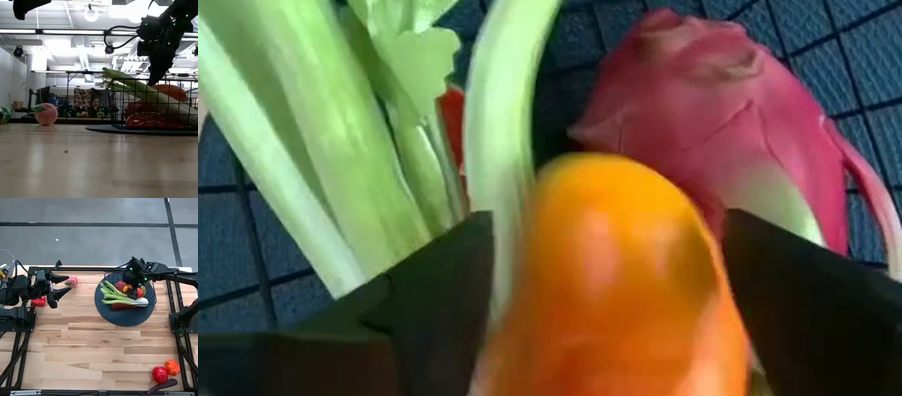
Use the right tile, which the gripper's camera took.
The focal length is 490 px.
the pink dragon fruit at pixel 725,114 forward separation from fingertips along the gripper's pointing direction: 3.9 cm.
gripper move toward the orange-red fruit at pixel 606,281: Left by 0.2 cm / down by 1.3 cm / back by 0.1 cm.
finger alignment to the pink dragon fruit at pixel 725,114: Right by 3.5 cm / up by 1.4 cm.
